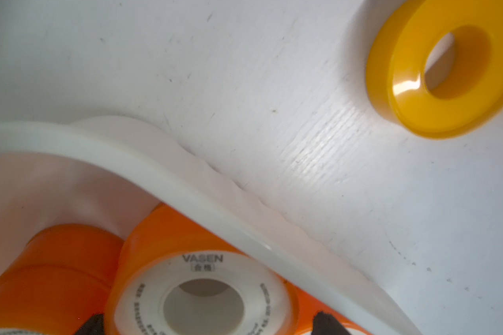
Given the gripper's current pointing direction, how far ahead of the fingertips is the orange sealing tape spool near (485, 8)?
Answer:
0.048 metres in the pointing direction.
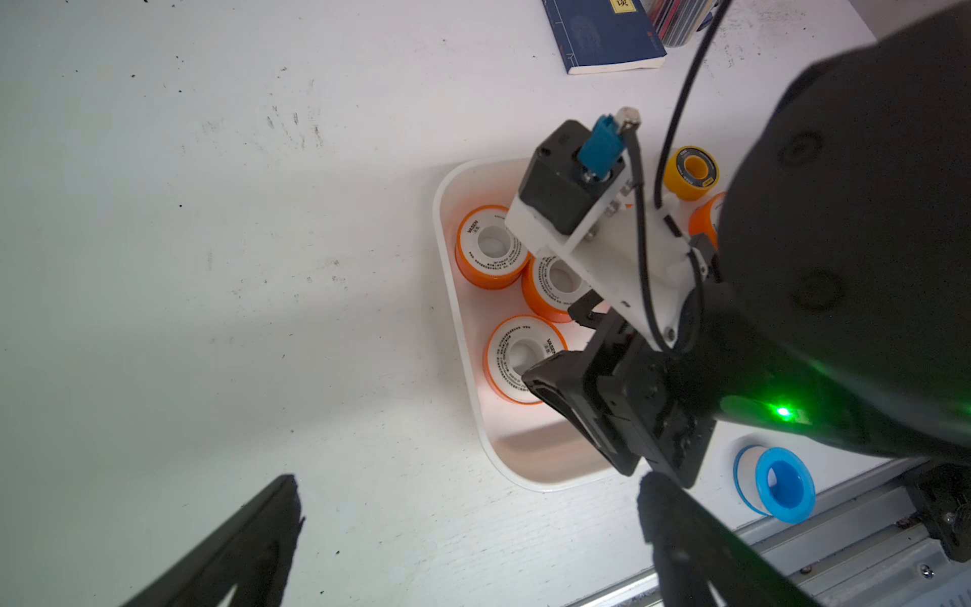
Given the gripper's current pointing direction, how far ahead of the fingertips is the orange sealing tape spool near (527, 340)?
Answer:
0.181 metres in the pointing direction.
